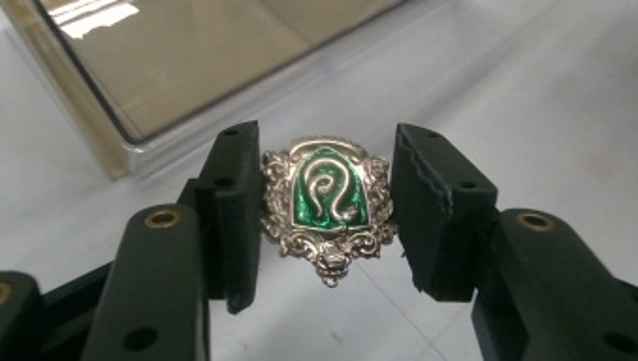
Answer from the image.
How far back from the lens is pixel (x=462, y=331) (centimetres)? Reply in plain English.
Relative to the camera, pixel (x=462, y=331) sits at a depth of 17.9 cm.
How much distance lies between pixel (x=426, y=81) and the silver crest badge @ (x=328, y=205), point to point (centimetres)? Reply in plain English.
The vector from pixel (x=426, y=81) to the silver crest badge @ (x=328, y=205) has a length of 18.5 cm.
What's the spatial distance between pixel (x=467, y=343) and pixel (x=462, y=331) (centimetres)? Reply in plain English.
The actual distance between pixel (x=467, y=343) and pixel (x=462, y=331) is close to 0.5 cm.
